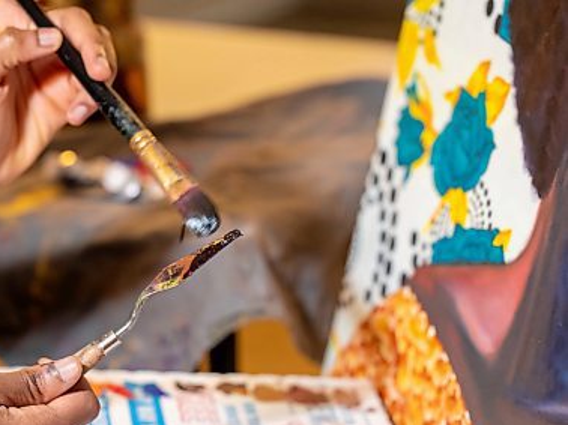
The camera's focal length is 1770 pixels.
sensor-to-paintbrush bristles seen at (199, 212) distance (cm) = 100.6
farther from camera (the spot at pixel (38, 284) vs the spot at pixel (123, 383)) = spot at pixel (38, 284)
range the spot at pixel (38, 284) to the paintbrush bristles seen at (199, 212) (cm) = 50.0
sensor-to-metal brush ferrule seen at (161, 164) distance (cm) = 104.3
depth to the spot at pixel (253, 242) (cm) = 140.0
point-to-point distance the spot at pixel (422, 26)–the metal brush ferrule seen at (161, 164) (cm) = 21.4
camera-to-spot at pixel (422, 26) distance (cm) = 114.0
